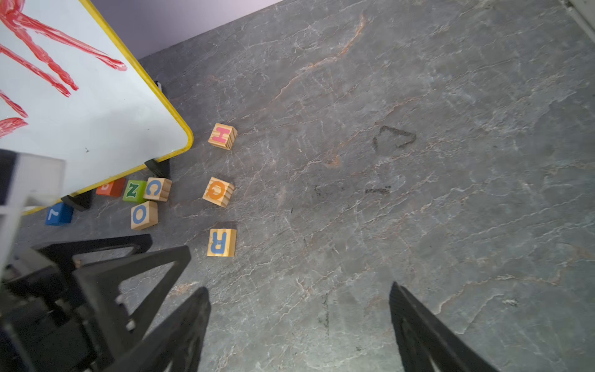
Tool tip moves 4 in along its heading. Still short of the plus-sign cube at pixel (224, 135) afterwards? Yes
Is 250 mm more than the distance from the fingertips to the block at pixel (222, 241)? Yes
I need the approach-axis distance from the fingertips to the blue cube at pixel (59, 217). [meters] 0.197 m
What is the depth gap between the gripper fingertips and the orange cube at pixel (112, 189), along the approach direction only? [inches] 8.3 in
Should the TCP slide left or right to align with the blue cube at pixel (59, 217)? Left
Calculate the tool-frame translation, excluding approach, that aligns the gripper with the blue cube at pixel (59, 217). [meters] 0.371 m left and 0.102 m down
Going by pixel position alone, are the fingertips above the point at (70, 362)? Yes
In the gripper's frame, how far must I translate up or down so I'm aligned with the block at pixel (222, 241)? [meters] 0.084 m down
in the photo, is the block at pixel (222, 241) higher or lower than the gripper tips Higher
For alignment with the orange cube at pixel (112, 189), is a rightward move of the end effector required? No
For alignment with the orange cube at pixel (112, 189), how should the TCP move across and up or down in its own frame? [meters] 0.284 m left and 0.062 m down
